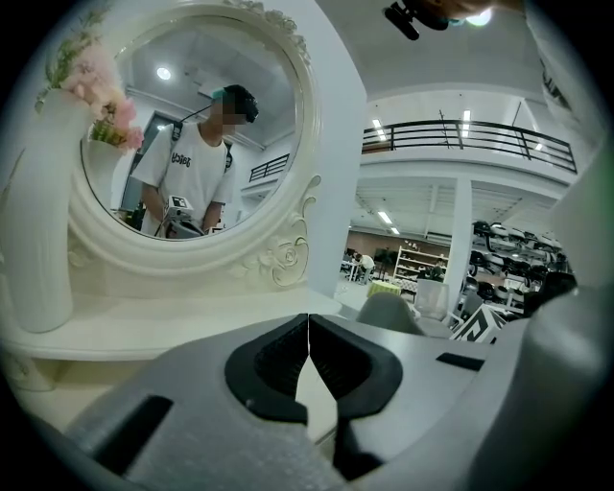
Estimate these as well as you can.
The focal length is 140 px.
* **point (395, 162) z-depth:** 2.064 meters.
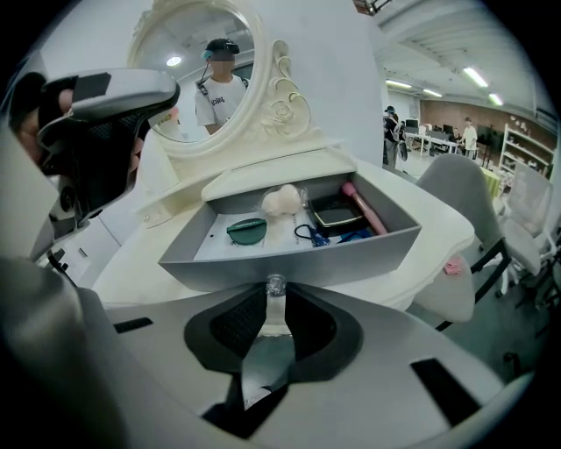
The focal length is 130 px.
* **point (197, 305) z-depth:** 0.061 meters.
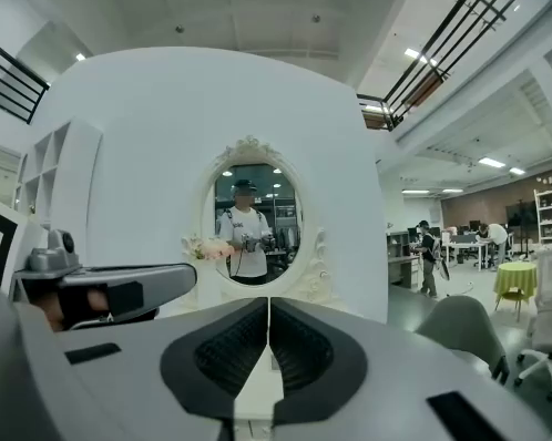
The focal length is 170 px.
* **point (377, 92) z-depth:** 3.109 meters.
